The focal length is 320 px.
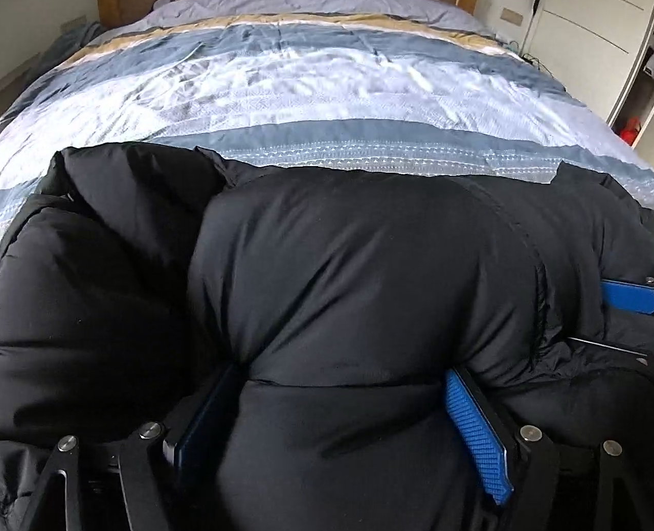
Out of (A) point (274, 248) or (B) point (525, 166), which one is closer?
(A) point (274, 248)

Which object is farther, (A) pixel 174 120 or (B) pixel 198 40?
(B) pixel 198 40

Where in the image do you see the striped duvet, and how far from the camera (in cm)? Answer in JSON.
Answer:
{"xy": [282, 80], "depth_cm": 37.4}

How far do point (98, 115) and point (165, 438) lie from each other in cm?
46.2

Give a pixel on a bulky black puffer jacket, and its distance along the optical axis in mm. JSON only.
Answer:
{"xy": [359, 264], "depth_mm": 92}

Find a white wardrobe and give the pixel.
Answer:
(588,13)

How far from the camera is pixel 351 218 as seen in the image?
0.096 meters

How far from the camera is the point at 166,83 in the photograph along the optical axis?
1.228 feet

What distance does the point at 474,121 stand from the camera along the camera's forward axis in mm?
348

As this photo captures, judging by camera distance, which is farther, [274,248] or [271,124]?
[271,124]

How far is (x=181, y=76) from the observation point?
387 mm

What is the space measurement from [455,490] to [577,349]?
0.079m

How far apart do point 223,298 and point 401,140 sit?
259 millimetres

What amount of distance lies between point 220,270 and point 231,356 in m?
0.030

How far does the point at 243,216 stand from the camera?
100 millimetres

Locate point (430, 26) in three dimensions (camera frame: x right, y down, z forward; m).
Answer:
(0.379, -0.920, 0.894)

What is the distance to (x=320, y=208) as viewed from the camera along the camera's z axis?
98mm

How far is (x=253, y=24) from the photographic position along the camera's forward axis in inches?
26.12

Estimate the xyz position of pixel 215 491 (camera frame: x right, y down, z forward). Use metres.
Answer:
(-0.030, 0.058, 0.062)

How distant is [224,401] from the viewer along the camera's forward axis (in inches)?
3.44
